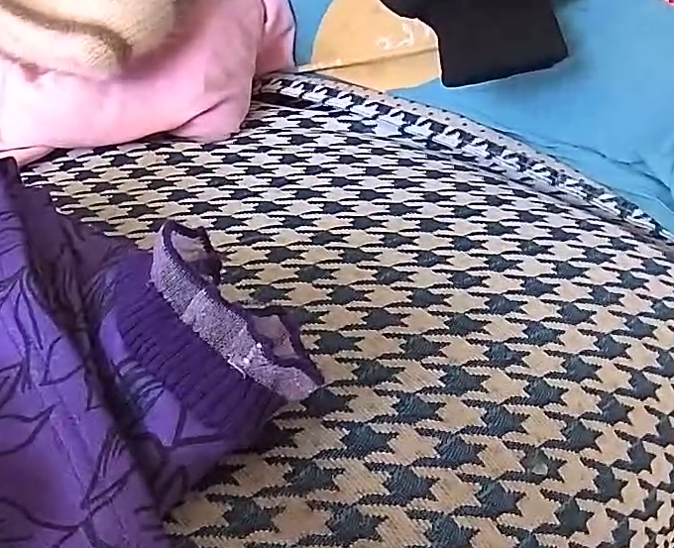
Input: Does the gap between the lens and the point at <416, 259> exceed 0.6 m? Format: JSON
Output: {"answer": false}
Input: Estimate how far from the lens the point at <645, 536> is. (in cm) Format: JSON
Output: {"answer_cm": 26.8}
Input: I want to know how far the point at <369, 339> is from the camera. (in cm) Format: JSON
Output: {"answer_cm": 28.8}
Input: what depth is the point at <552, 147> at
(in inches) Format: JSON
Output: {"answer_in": 16.8}
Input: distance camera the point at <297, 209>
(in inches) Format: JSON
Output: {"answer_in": 15.0}
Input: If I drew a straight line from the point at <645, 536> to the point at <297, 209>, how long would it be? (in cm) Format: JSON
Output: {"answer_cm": 23.0}
